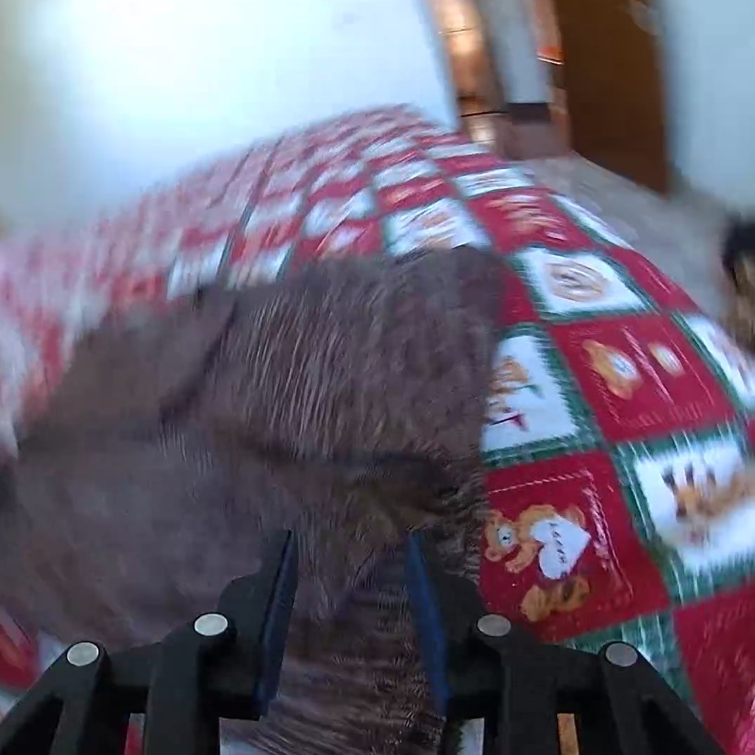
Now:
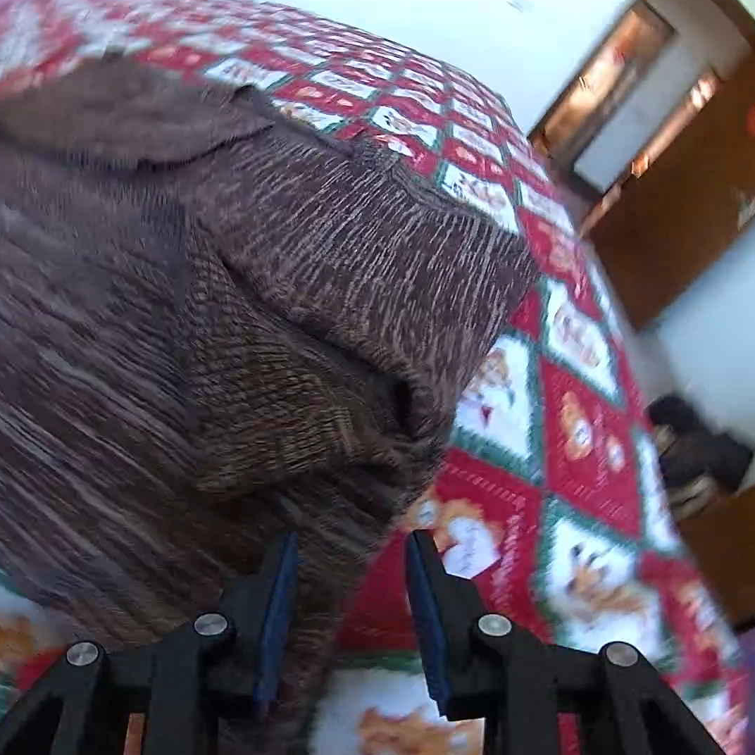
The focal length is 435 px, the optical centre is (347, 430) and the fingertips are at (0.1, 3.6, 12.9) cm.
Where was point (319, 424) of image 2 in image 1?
[365, 529]
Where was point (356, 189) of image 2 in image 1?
[323, 312]
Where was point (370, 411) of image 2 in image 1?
[407, 493]
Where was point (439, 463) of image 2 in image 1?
[482, 497]
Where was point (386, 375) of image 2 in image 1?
[409, 456]
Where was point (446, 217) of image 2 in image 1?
[404, 277]
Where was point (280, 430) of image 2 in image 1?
[344, 549]
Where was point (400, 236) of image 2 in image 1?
[376, 325]
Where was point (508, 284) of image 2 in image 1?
[480, 295]
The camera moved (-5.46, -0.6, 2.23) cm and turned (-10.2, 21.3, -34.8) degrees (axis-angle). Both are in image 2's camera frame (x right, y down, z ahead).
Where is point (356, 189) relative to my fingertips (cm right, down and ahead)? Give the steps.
In image 1: (323, 312)
Lens distortion: large, but it mostly cancels out here
Without the rotation = (323, 312) rotated by (10.2, -21.3, 34.8) degrees = (263, 174)
Disparity in x = 263 - 356 = -93 px
Pixels from centre = 263 - 347 = -84 px
Depth = (focal length * move right - pixels from centre * move ahead) / disparity = (435 * (-5.46) - (-84) * 2.23) / (-93) = (-2375.1 - (-187.32)) / (-93) = -2187.78 / (-93) = 23.5 cm
Right of the camera ~ 0.5 cm
Down from the camera ~ -14.7 cm
From the fingertips = (right, down, depth) - fingertips = (0.5, -14.7, 23.5) - (0.1, 3.6, 12.9) = (0.4, -18.3, 10.6) cm
Between the fingers? no
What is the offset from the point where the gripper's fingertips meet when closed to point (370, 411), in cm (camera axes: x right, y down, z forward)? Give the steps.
In image 1: (407, 493)
Lens distortion: small
Without the rotation = (407, 493) rotated by (10.2, -21.3, 34.8) degrees = (228, 394)
Disparity in x = 228 - 370 = -142 px
Pixels from centre = 228 - 347 = -119 px
Depth = (focal length * move right - pixels from centre * move ahead) / disparity = (435 * (-5.46) - (-119) * 2.23) / (-142) = (-2375.1 - (-265.37)) / (-142) = -2109.73 / (-142) = 14.9 cm
Right of the camera = (x - centre x) * depth / focal length = (370 - 347) * 14.9 / 435 = 0.8 cm
Down from the camera = (y - centre y) * depth / focal length = (411 - 430) * 14.9 / 435 = -0.7 cm
From the fingertips = (right, down, depth) - fingertips = (0.8, -0.7, 14.9) - (0.1, 3.6, 12.9) = (0.7, -4.3, 2.0) cm
Between the fingers? no
